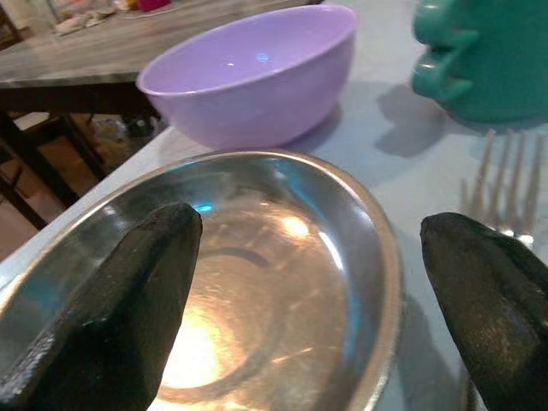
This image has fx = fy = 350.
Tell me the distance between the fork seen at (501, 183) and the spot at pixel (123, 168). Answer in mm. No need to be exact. 251
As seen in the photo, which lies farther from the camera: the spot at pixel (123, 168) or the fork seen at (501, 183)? spot at pixel (123, 168)
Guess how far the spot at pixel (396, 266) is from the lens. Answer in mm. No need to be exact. 104
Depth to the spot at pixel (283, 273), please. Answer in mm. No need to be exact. 148
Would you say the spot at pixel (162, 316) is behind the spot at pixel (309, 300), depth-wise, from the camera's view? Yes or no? no
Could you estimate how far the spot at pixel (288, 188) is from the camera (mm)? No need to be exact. 162
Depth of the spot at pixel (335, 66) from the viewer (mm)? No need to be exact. 176
